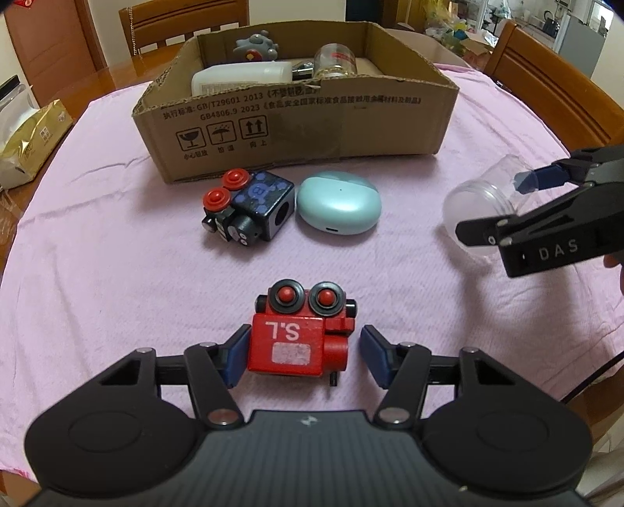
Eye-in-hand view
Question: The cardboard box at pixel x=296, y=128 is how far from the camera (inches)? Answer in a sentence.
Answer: The image puts the cardboard box at pixel x=296, y=128 at a depth of 7.8 inches.

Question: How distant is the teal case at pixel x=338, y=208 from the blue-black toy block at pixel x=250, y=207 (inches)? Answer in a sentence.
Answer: As the crow flies, the blue-black toy block at pixel x=250, y=207 to the teal case at pixel x=338, y=208 is 2.2 inches.

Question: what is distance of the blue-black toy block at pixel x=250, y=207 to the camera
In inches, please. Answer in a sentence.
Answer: As far as I can tell, the blue-black toy block at pixel x=250, y=207 is 6.9 inches from the camera.

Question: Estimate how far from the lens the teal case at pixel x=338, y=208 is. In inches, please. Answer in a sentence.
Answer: Relative to the camera, the teal case at pixel x=338, y=208 sits at a depth of 7.2 inches.

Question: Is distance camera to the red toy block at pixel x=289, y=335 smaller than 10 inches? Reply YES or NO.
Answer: YES

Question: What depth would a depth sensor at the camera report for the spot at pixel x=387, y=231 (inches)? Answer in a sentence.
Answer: The depth at the spot at pixel x=387, y=231 is 7.8 inches.

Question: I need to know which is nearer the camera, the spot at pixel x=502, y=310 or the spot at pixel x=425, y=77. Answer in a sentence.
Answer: Looking at the spot at pixel x=502, y=310 and the spot at pixel x=425, y=77, what sits nearer the lens is the spot at pixel x=502, y=310.

